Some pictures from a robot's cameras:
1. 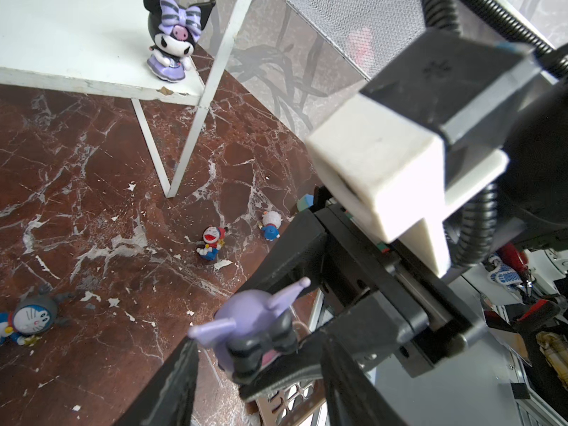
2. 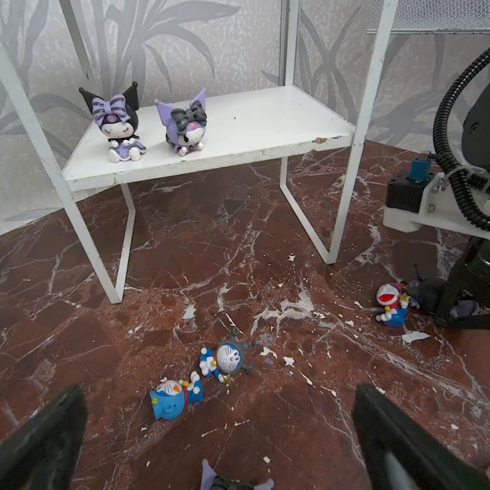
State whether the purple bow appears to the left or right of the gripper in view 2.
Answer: left
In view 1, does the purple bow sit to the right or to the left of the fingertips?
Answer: left
